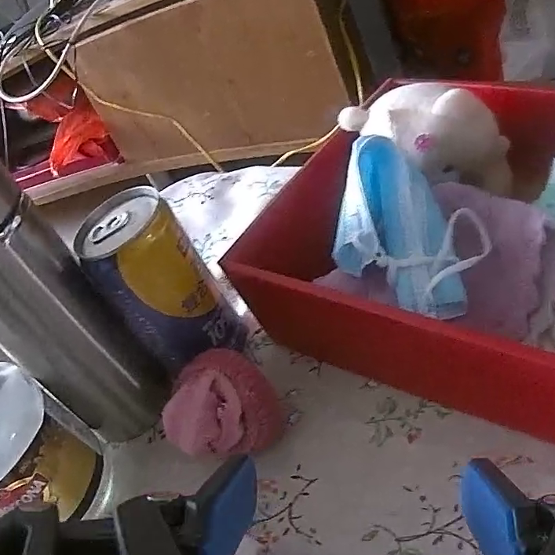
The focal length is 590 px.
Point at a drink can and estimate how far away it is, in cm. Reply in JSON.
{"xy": [165, 275], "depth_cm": 28.0}
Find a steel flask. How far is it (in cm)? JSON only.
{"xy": [40, 291], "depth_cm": 25.4}
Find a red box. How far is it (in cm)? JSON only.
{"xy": [510, 385], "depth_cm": 23.0}
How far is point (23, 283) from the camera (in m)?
0.24
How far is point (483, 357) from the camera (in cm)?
22.3
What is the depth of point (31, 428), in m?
0.26
